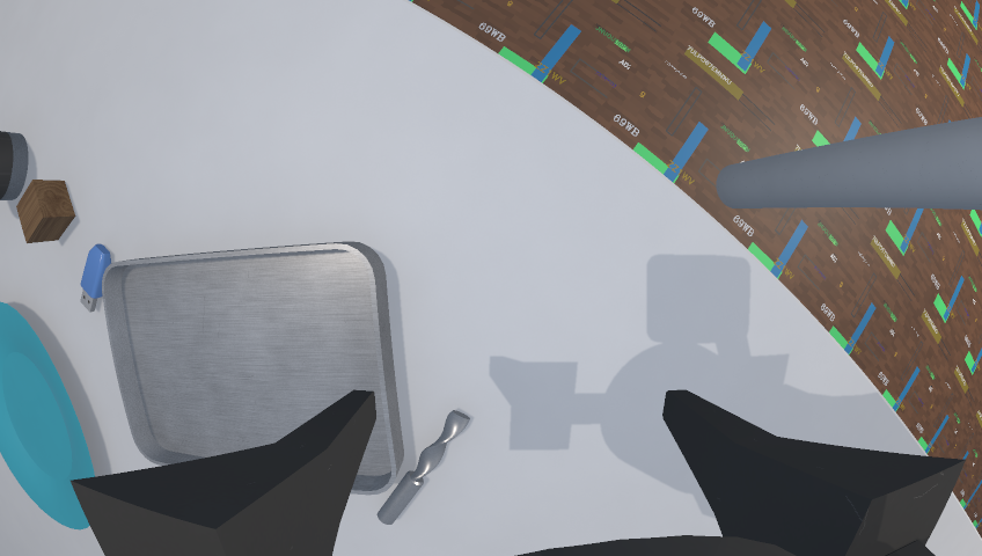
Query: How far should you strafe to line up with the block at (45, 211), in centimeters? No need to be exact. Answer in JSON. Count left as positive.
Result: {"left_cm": 27}
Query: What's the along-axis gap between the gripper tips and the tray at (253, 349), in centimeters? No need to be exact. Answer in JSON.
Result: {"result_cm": 9}
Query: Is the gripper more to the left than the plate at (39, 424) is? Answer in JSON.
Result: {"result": false}
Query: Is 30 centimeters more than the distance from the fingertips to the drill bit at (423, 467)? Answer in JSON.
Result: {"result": true}
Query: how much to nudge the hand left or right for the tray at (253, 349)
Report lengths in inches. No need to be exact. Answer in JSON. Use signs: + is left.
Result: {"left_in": 5}
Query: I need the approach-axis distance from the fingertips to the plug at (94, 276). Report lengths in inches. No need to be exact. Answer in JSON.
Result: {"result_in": 3}
